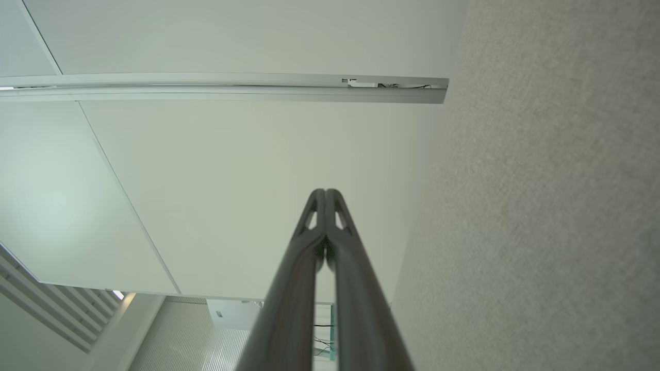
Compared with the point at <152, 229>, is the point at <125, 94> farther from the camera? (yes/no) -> No.
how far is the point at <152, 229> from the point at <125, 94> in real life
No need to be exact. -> A string stretched from the point at <125, 94> to the point at <152, 229> would measure 55 cm.
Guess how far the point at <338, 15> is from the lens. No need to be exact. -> The scene depth at the point at <338, 15> is 55 cm.
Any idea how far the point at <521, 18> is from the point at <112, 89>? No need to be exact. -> The actual distance between the point at <521, 18> and the point at <112, 89> is close to 87 cm.
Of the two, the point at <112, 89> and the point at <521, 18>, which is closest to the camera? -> Of the point at <112, 89> and the point at <521, 18>, the one in front from the camera's view is the point at <521, 18>.
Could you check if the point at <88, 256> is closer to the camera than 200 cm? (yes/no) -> Yes.
